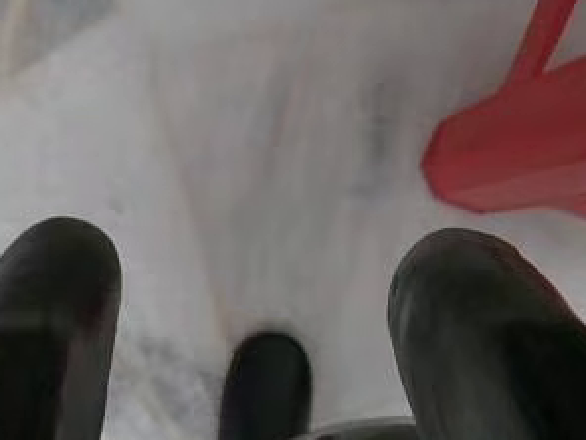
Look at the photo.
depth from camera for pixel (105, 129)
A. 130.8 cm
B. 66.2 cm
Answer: B
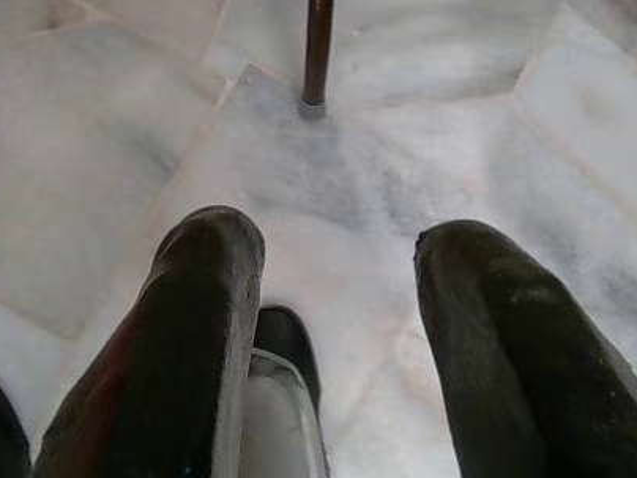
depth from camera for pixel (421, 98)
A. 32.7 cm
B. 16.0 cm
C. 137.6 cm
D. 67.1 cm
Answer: D
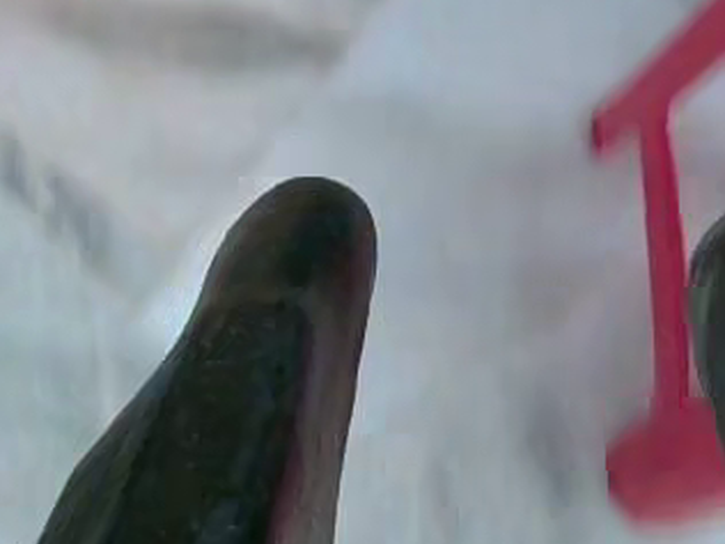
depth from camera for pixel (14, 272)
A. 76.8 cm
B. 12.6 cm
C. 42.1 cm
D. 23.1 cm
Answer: A
